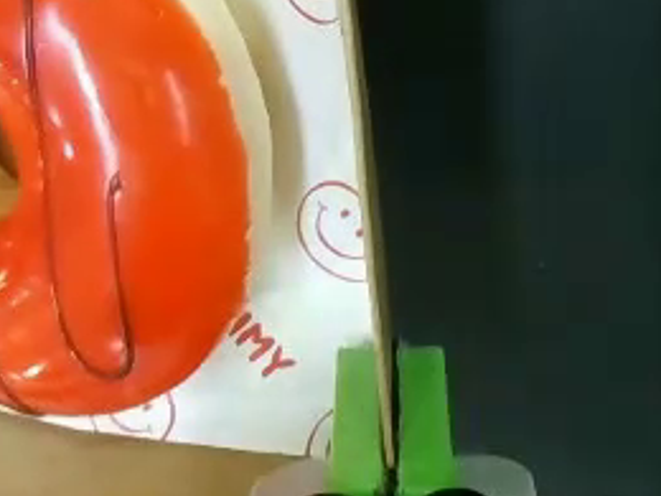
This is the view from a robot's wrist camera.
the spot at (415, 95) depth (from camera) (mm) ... 200
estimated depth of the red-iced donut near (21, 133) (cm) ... 12.0
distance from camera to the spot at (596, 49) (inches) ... 7.4
